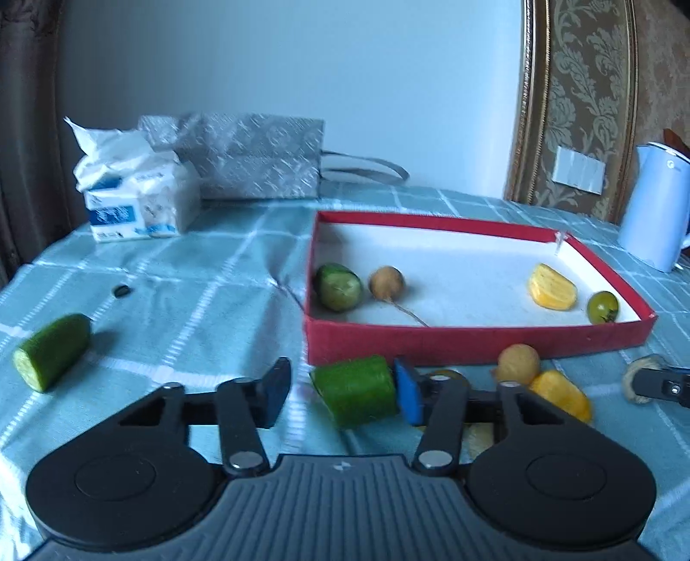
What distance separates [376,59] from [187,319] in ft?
2.224

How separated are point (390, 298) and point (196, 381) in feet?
0.479

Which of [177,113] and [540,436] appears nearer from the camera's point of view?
[540,436]

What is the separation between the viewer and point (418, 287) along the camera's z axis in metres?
0.268

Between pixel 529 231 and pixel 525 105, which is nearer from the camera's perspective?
pixel 529 231

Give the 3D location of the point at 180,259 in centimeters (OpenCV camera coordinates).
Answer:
(-15.9, -2.8, 28.8)

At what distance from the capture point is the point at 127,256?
11.35 inches

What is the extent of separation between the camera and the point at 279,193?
17.04 inches

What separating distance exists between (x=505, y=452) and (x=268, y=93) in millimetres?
776

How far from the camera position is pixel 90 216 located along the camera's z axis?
0.996 feet

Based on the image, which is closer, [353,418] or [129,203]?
[353,418]

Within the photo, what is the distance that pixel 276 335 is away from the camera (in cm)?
20.8

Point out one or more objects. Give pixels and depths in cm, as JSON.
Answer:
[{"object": "round brown fruit", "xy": [387, 282], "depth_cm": 23.6}, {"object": "small green tomato", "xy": [603, 307], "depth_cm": 21.5}, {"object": "red tray", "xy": [474, 341], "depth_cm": 17.6}, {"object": "tissue pack", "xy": [138, 202], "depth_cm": 30.3}]

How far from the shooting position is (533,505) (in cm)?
4.1

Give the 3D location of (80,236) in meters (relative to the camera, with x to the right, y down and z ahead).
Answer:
(-0.363, -0.071, 0.336)

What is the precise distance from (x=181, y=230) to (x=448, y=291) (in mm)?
296

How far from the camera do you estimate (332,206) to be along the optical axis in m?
0.438

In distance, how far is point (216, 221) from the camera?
38.1cm
